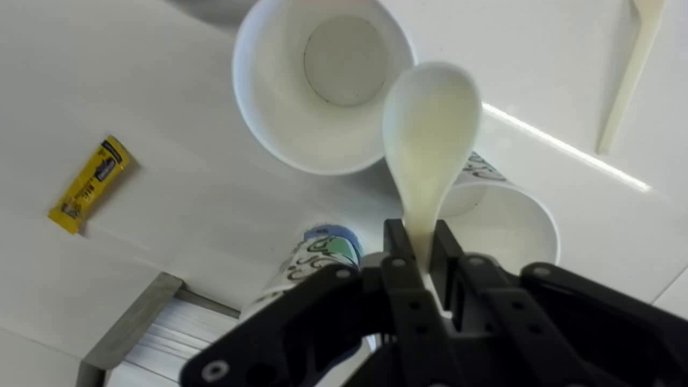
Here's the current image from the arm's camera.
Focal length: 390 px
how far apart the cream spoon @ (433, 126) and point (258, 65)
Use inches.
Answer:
approximately 3.9 in
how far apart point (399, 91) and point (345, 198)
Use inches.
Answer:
approximately 7.7 in
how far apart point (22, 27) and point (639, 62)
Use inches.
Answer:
approximately 17.6 in
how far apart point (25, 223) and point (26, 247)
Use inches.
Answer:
approximately 1.1 in
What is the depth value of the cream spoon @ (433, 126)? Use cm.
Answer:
approximately 14.4 cm
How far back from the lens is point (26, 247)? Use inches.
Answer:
approximately 15.1 in
